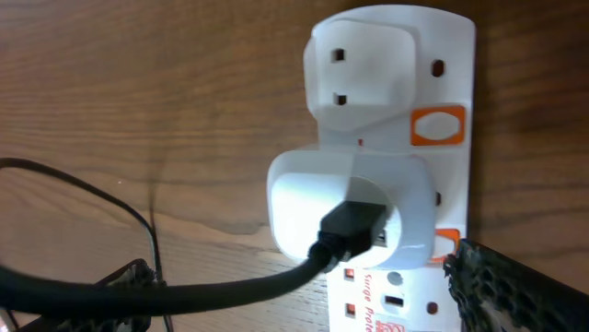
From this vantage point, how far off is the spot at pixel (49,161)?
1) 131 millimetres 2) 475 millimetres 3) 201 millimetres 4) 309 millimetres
4
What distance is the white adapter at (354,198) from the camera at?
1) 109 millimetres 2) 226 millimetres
1
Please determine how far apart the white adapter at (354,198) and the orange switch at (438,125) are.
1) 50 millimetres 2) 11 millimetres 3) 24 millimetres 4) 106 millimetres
1
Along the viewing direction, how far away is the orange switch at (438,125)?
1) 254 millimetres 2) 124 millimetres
2
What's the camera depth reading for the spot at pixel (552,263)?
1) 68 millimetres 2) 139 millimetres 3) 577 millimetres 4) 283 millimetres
2
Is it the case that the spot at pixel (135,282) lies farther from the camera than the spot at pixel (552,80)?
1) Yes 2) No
2
